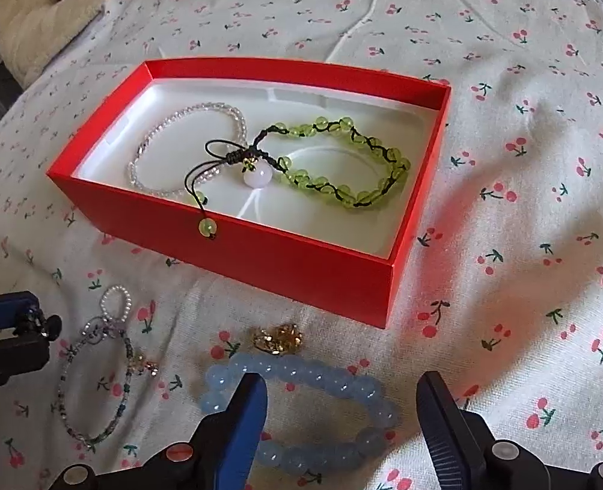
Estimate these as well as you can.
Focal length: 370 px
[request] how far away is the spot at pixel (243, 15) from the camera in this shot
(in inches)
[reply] 11.6
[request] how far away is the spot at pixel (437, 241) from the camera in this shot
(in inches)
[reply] 6.4
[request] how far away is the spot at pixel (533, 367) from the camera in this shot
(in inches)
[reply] 4.3
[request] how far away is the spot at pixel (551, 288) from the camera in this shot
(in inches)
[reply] 5.1
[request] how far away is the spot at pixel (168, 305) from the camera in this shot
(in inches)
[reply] 6.7
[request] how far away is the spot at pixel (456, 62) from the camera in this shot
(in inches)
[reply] 8.5
